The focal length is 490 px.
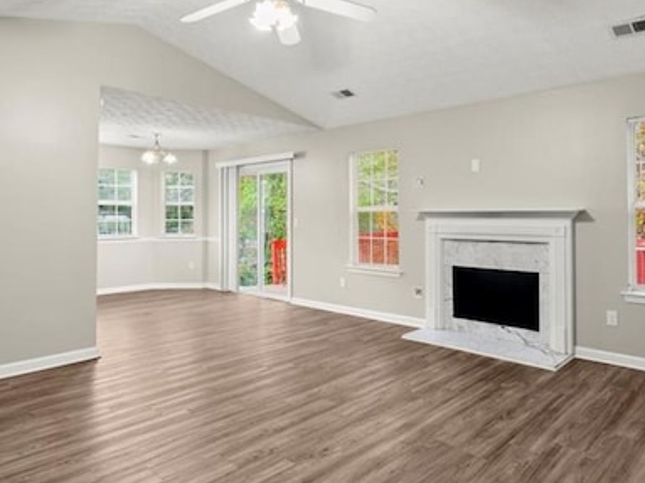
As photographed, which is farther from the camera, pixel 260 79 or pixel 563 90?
pixel 260 79

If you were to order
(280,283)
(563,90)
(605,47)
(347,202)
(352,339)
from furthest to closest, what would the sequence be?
(280,283), (347,202), (352,339), (563,90), (605,47)

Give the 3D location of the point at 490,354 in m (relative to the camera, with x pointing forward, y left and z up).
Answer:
(4.40, -1.52, -1.00)

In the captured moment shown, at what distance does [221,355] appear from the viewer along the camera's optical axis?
459 cm

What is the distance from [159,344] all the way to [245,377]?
1.47m

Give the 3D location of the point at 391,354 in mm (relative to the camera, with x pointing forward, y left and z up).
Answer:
(4528, -637, -1018)

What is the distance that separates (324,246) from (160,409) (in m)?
3.68

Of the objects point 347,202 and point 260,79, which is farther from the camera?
point 347,202

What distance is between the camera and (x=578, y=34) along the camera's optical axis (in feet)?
11.6

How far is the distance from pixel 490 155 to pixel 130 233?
6220 millimetres

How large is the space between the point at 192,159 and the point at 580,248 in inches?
260

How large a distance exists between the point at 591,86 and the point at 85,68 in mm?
4456

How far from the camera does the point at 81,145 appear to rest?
4.38 meters

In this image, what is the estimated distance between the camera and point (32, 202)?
164 inches

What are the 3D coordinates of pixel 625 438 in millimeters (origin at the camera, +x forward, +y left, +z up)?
(2773, -1726, -1115)

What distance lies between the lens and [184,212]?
8.90m

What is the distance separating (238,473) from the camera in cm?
251

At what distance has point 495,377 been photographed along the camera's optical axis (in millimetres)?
3832

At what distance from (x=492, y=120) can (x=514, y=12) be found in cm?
155

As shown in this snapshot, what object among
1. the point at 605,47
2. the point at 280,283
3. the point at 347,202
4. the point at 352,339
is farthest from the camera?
the point at 280,283

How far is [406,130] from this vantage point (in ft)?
18.5

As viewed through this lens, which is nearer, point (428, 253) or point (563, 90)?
point (563, 90)

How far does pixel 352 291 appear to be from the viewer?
637 cm
